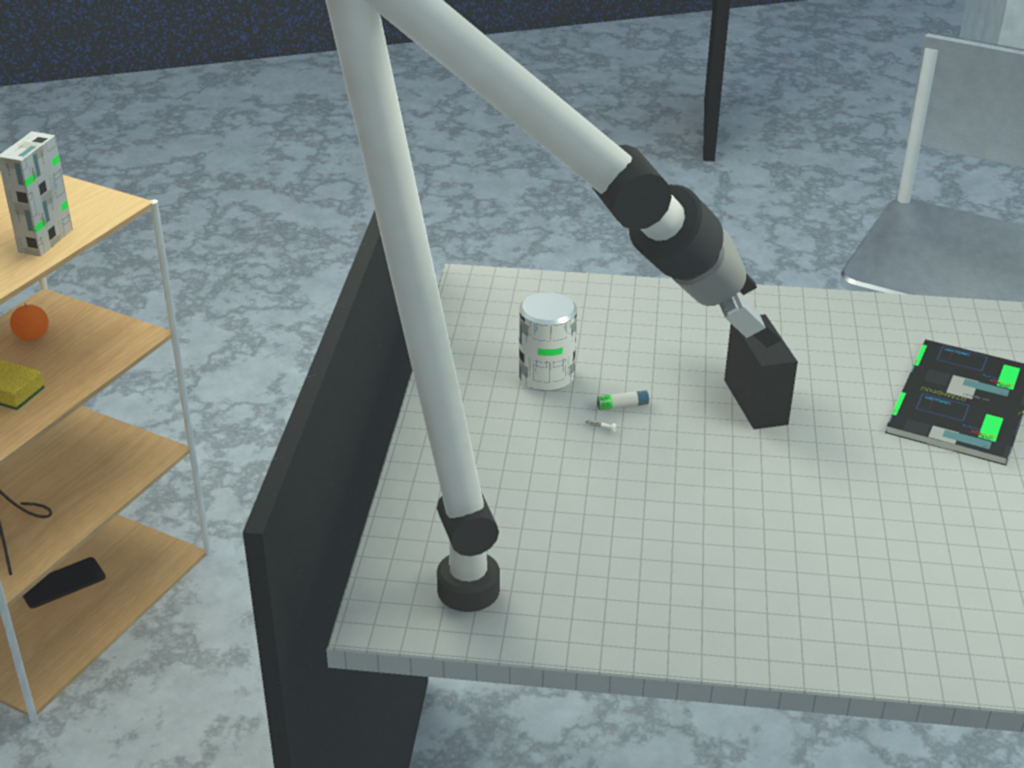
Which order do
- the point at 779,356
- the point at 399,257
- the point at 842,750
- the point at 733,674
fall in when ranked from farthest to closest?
the point at 842,750, the point at 779,356, the point at 733,674, the point at 399,257

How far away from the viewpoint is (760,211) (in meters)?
4.16

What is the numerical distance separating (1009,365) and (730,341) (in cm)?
38.3

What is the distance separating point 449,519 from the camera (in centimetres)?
148.0

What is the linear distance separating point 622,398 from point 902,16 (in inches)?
160.79

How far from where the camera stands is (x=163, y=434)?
3.27 meters

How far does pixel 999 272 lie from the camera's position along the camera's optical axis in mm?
2991

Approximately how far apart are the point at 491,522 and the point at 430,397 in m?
0.17

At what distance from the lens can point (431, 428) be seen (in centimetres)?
140.3

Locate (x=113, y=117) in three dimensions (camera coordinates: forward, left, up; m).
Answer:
(4.646, 1.289, 0.862)

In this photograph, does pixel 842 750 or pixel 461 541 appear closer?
pixel 461 541

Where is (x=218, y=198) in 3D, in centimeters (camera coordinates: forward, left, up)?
(420.1, 85.8, 54.2)

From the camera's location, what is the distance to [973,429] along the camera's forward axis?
1786 mm

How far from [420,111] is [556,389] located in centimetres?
299.8

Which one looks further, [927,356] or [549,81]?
[549,81]

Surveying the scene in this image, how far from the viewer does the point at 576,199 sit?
4212 millimetres

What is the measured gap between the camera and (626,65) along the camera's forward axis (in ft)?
16.48

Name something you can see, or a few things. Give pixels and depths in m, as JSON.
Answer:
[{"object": "can", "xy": [547, 341], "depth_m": 1.817}, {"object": "battery", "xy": [622, 400], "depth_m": 1.826}]
